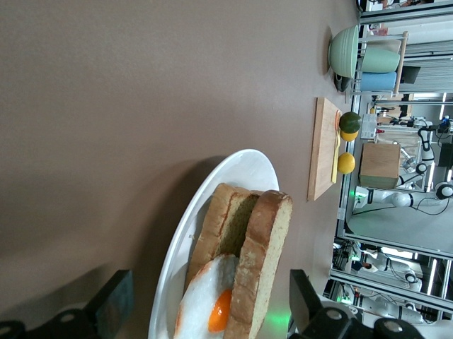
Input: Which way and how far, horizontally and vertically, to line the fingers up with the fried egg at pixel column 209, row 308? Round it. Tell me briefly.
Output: 0cm left and 5cm down in the end effector's frame.
